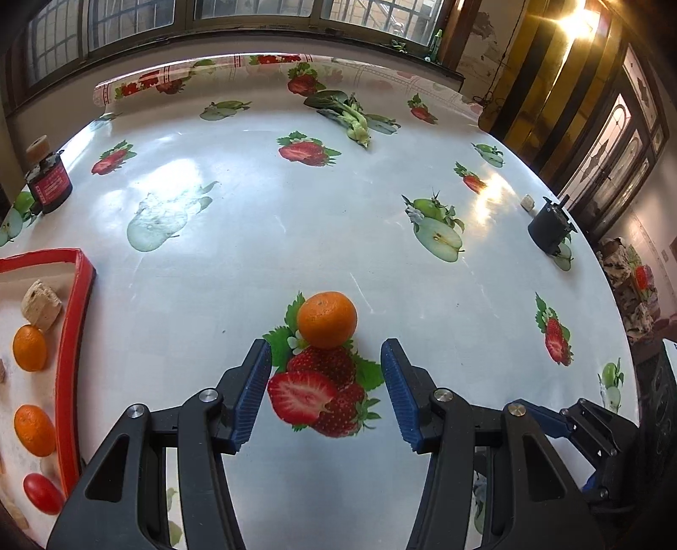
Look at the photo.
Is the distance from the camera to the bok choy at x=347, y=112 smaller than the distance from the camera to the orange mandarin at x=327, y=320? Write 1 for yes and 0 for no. 0
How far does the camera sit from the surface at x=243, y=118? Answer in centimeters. 32.2 centimeters
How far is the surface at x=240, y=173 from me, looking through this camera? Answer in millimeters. 242 millimeters
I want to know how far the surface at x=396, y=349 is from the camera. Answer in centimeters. 10.8 centimeters
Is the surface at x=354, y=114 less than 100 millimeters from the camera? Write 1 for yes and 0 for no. 0
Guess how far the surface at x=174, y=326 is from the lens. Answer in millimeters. 147 millimeters
